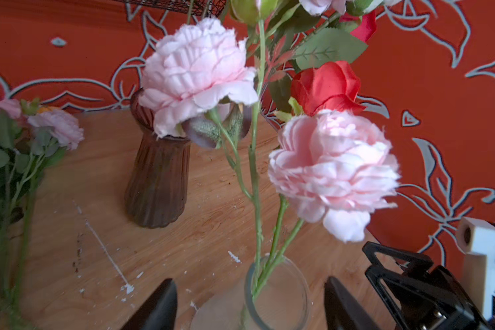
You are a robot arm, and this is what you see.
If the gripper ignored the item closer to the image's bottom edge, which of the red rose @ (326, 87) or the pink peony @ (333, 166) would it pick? the red rose
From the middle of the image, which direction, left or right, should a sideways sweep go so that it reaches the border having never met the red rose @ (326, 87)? left
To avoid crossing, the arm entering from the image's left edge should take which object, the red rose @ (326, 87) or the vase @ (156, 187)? the vase
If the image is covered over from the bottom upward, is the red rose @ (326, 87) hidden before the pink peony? no
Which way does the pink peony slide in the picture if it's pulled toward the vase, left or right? left
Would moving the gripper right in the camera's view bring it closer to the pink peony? yes
